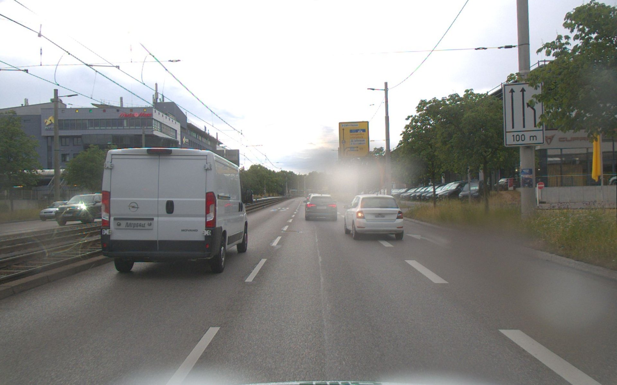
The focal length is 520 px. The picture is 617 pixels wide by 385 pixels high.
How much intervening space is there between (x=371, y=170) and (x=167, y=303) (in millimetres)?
46421

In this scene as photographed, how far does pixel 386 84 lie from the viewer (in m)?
48.6

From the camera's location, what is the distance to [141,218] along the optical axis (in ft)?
27.5

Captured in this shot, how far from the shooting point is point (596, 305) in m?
7.09

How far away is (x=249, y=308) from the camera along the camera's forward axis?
694 centimetres

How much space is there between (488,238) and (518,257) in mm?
4063

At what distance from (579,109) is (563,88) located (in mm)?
1093

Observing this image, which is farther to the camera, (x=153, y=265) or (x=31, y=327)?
(x=153, y=265)

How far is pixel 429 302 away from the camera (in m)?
7.31

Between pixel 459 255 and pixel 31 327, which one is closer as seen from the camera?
pixel 31 327

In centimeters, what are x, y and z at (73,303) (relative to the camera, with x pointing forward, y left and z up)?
(718, 333, -150)

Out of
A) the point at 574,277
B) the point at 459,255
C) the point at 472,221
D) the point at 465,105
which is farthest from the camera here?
the point at 465,105

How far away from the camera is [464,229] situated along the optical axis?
19209 mm

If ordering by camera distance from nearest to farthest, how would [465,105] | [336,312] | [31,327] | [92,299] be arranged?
[31,327], [336,312], [92,299], [465,105]

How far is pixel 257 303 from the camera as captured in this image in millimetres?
7145

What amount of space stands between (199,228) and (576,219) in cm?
1060

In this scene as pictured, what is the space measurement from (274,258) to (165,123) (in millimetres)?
4546

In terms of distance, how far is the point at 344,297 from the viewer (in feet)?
25.0

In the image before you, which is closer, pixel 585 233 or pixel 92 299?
pixel 92 299

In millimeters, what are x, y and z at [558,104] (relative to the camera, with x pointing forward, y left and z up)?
(12308, -5802, 1924)

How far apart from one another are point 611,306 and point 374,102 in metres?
50.2

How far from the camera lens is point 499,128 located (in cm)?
2042

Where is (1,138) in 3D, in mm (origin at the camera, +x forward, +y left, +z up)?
(42491, 25551, 3990)
